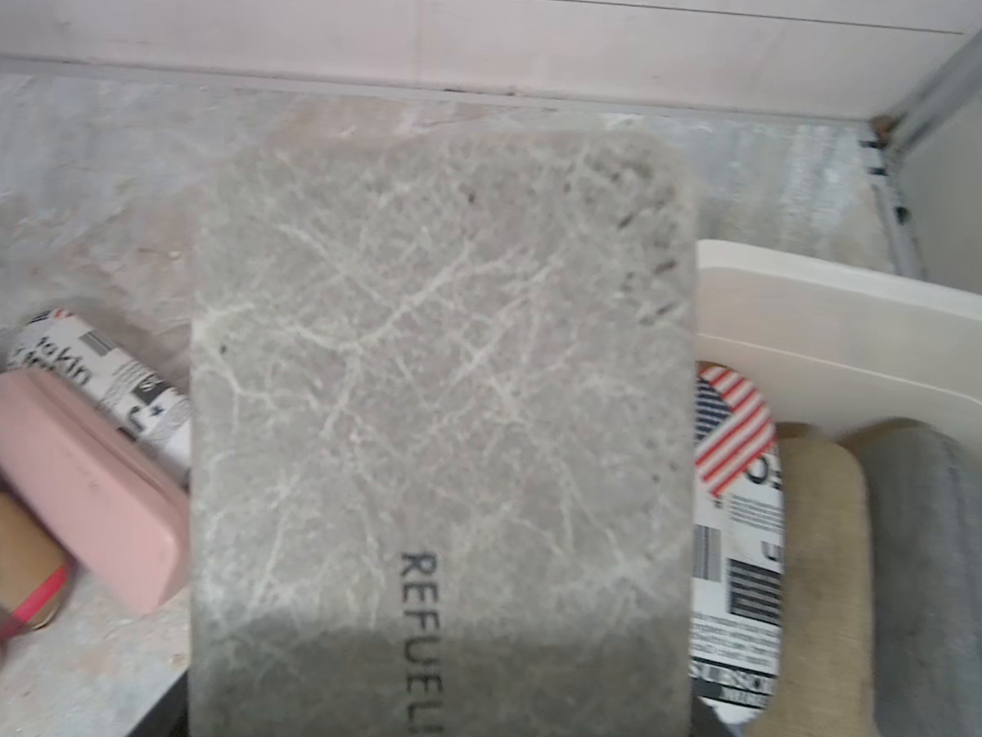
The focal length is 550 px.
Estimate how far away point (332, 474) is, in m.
0.065
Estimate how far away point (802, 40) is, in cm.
46.7
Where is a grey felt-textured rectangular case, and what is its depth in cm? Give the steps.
Position in the image: (443, 323)
Edge pixels: (195, 478), (690, 482)
Size in the image = √((690 − 195)² + (482 − 478)²) = 495 px
Actual size ≈ 6.0 cm
Distance from the camera = focal length × actual size / size in the image = 550 × 6.0 / 495 = 6.7 cm
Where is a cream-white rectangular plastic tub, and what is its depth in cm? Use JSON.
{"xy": [858, 347], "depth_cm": 26.9}
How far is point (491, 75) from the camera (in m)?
0.512
